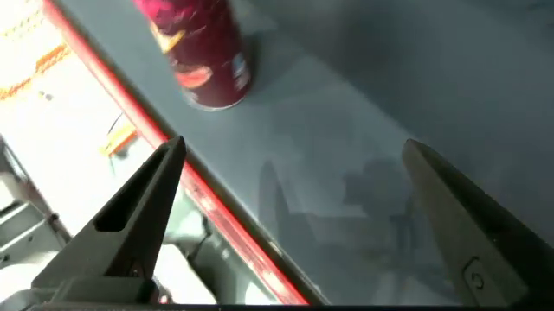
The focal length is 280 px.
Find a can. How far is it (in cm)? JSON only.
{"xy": [193, 26], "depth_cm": 16.7}
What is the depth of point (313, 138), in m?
0.242
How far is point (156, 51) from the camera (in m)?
0.281
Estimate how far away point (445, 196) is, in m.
0.092
